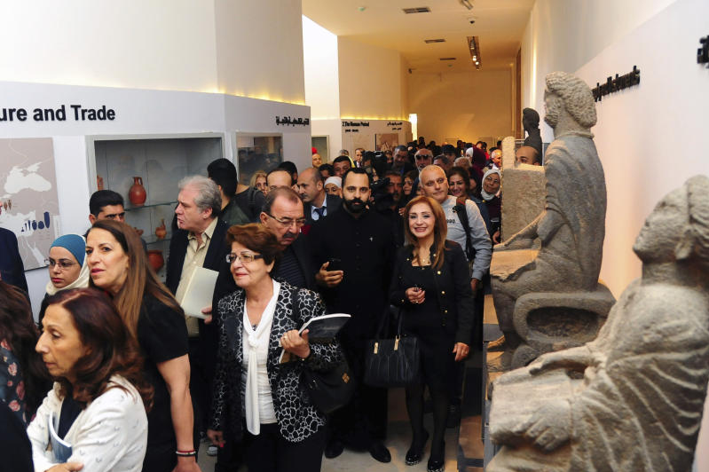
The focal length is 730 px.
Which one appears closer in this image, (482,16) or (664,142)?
(664,142)

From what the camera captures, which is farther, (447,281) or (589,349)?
(447,281)

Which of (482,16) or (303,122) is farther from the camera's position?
(482,16)

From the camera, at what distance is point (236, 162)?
8.00 m

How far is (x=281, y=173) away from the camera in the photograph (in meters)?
6.44

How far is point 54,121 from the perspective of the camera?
5.41m

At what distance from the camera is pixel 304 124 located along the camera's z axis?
11454 mm

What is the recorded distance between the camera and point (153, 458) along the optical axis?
290cm

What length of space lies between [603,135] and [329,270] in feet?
8.06

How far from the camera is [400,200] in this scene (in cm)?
723

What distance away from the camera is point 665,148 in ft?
11.8

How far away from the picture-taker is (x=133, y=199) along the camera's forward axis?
6663 millimetres

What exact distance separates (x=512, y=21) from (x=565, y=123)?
16157mm

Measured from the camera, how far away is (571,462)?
76.9 inches

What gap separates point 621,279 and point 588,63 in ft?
9.77

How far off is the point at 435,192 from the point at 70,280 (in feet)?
9.65

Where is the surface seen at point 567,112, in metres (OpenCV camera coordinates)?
(1.13, -0.66, 3.92)

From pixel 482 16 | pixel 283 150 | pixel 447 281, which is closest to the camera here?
pixel 447 281

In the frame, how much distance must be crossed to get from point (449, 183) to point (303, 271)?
340cm

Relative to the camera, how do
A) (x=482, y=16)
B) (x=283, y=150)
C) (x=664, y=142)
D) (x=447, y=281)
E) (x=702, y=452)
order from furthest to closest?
1. (x=482, y=16)
2. (x=283, y=150)
3. (x=447, y=281)
4. (x=664, y=142)
5. (x=702, y=452)

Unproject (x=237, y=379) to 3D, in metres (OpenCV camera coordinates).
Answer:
(-0.54, 0.66, 3.34)

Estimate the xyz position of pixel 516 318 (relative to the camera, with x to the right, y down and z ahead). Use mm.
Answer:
(897, 455, 4062)

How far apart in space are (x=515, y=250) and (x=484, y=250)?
46.7 inches
